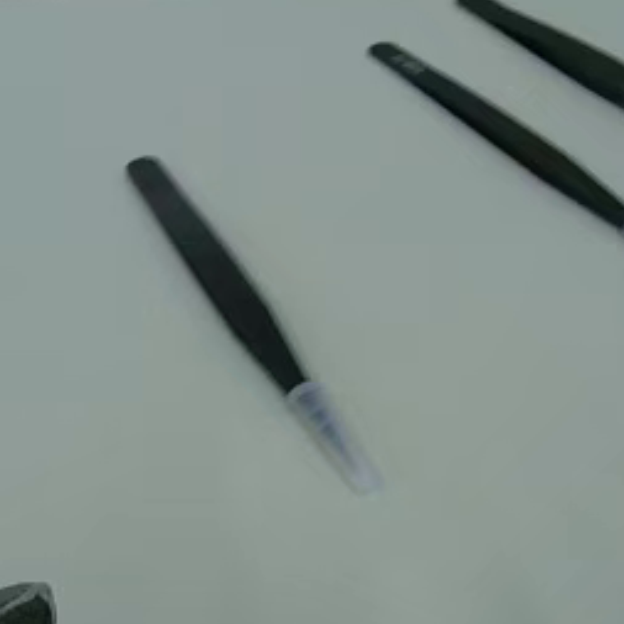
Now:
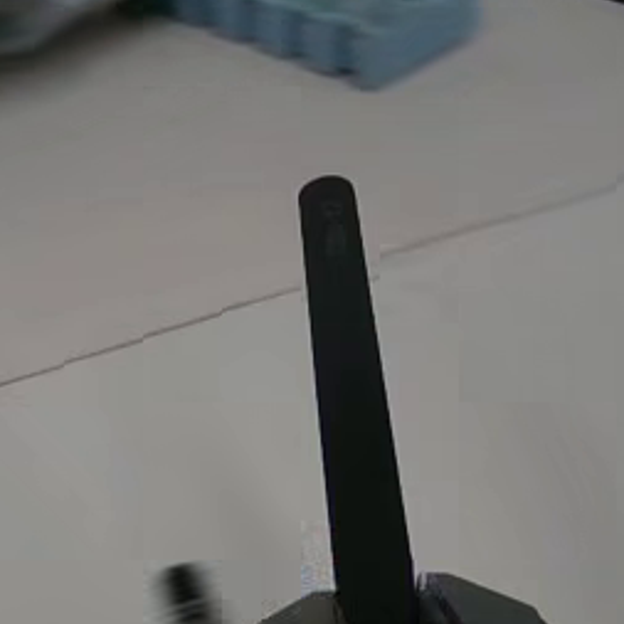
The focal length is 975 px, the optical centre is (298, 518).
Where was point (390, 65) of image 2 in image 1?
out of view
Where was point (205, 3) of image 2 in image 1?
out of view
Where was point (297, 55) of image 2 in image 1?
out of view
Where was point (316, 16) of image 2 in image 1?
out of view
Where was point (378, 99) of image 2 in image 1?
out of view
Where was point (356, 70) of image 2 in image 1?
out of view
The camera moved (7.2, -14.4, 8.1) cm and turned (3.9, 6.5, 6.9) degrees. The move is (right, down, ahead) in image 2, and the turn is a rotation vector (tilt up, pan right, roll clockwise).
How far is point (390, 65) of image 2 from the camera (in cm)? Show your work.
Match in image 1: out of view, so can't triangulate
Depth by eye ≈ 33.4 cm
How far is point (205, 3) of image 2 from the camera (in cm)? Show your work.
Match in image 1: out of view, so can't triangulate
Depth by eye ≈ 36.9 cm
